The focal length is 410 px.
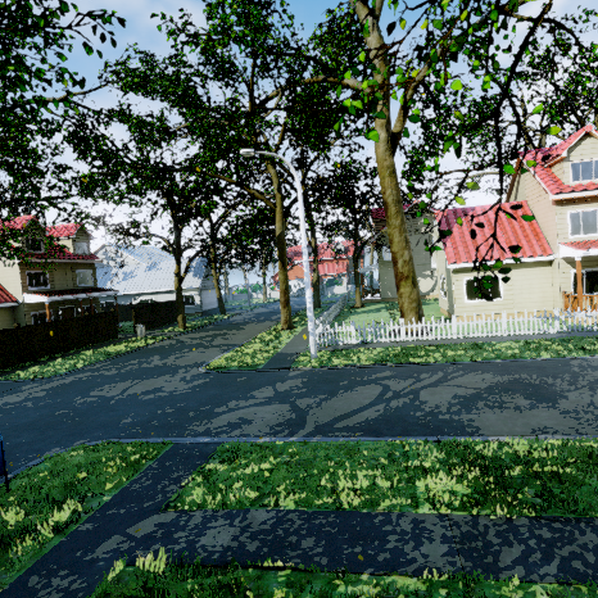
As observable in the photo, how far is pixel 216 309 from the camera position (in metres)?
48.3

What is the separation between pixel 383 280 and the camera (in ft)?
134

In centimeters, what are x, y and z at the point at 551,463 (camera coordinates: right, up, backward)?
(433, -284, -712)

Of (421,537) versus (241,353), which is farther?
(241,353)

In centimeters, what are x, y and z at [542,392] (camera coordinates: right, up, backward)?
(650, -249, -1106)

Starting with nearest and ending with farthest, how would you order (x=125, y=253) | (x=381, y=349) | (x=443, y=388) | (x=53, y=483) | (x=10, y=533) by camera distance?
(x=10, y=533) → (x=53, y=483) → (x=443, y=388) → (x=381, y=349) → (x=125, y=253)

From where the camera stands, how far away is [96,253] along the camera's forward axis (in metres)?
50.7

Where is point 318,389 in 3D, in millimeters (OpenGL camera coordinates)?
(618, -2888, -13125)

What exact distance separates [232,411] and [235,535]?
597 centimetres

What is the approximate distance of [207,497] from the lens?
7005 millimetres

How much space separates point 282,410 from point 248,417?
1002 mm

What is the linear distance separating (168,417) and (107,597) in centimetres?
684

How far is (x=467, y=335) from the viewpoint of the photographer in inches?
745

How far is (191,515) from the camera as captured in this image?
21.2 feet

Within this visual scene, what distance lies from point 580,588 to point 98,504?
704 cm

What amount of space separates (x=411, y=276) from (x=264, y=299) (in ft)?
135

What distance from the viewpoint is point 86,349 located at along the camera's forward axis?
26.3 m

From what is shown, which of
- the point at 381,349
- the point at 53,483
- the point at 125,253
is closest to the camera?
the point at 53,483

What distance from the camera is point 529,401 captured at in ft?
34.4

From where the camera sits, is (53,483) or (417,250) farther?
(417,250)

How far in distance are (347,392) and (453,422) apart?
372 centimetres

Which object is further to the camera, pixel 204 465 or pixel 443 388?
pixel 443 388

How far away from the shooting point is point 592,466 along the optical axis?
6811 millimetres
